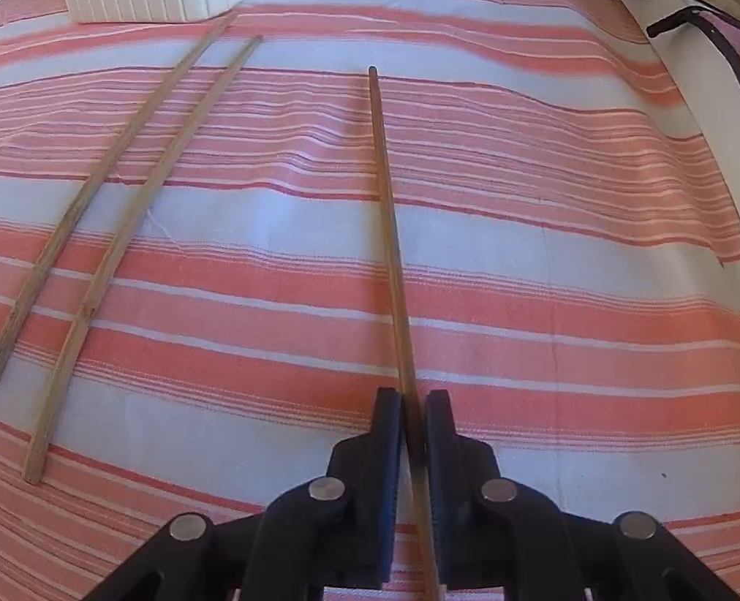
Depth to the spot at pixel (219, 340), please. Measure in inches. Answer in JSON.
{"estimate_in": 5.3}
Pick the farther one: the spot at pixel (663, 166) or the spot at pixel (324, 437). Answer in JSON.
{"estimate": "spot at pixel (663, 166)"}
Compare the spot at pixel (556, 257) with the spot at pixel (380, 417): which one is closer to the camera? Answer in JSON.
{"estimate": "spot at pixel (380, 417)"}
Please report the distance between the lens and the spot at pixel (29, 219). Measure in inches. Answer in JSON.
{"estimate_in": 6.0}
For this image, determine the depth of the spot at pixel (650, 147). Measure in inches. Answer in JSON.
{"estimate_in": 6.9}
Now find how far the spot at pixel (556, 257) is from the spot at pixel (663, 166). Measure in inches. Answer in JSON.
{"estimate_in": 3.3}
